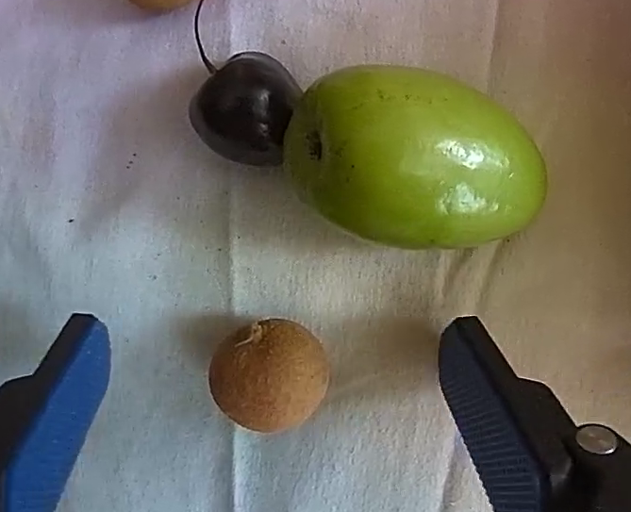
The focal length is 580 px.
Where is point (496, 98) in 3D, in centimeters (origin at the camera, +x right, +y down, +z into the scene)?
(4.4, -3.6, 13.0)

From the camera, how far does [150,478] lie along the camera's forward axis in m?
0.139

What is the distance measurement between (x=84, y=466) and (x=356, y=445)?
0.236 ft

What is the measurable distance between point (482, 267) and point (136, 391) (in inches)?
3.52

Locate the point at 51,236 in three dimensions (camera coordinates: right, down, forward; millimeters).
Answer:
(-69, -4, 141)

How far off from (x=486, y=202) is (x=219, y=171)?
6.4 centimetres

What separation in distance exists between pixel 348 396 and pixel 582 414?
0.057 m

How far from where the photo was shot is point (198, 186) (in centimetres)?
13.8

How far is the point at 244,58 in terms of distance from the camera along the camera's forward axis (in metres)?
0.120

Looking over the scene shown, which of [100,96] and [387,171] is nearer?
[387,171]

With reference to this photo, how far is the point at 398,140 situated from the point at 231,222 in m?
0.052

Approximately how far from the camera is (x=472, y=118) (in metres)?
0.105

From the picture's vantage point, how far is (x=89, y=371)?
0.104 metres

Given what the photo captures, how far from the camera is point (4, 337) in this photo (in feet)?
0.470

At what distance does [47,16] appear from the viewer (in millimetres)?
142

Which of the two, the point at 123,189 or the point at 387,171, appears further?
the point at 123,189

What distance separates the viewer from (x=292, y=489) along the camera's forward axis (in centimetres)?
13.5

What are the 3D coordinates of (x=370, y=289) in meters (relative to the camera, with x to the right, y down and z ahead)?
(0.013, 0.008, 0.135)

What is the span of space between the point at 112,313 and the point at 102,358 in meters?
0.031

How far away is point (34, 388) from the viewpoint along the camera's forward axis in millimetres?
87
